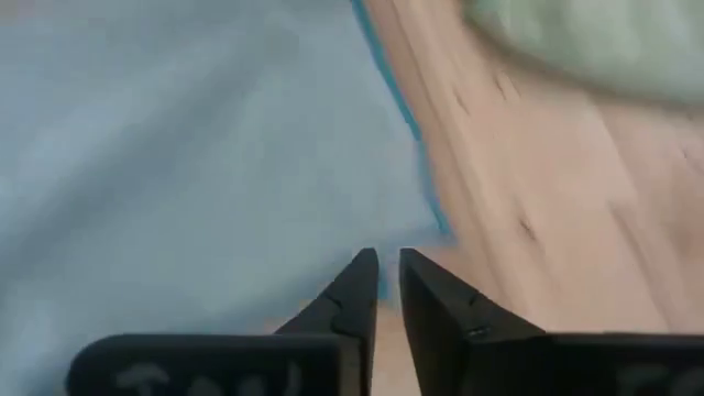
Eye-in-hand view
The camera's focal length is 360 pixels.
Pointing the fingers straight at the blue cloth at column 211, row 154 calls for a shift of 7.7 centimeters to the left and 1.7 centimeters up.
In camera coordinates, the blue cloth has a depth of 16.8 centimeters.
